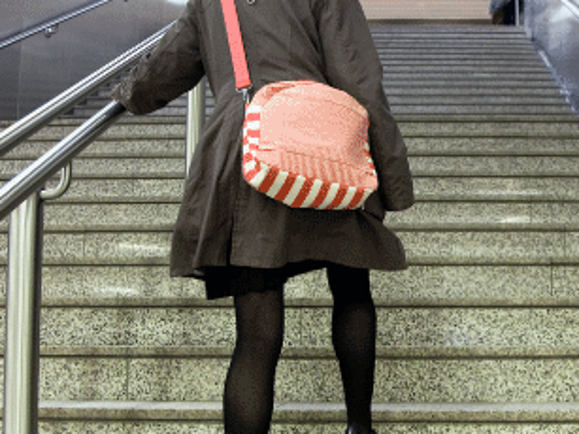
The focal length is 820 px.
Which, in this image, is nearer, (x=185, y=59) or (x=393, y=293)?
(x=185, y=59)

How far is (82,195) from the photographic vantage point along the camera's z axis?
377cm

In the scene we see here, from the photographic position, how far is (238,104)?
1.70 meters

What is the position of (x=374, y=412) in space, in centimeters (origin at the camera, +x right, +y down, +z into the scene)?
(21, 50, 205)

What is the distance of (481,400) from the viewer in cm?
226

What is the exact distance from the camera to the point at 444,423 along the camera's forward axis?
2.02m

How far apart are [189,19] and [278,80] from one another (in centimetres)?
29

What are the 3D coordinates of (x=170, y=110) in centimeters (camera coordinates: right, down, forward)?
(-77, -70, 572)

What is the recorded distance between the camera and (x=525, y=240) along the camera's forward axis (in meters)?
3.10

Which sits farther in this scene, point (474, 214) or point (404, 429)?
point (474, 214)

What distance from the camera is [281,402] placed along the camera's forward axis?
2286 mm

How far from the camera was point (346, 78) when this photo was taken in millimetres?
1731

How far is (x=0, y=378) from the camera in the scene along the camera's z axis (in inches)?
95.4

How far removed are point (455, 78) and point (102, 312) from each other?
165 inches

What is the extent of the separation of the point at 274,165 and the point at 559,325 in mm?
1381

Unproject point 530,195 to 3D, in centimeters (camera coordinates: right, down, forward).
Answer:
(104, -10, 344)

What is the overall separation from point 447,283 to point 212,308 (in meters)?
0.82

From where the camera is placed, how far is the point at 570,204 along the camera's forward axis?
3341 millimetres

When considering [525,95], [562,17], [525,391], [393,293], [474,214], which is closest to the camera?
[525,391]

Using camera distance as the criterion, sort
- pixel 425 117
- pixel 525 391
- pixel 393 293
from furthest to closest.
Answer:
pixel 425 117 > pixel 393 293 > pixel 525 391

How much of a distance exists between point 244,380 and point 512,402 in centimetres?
97

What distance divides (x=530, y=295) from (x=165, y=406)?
1.27 m

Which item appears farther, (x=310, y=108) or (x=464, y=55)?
(x=464, y=55)
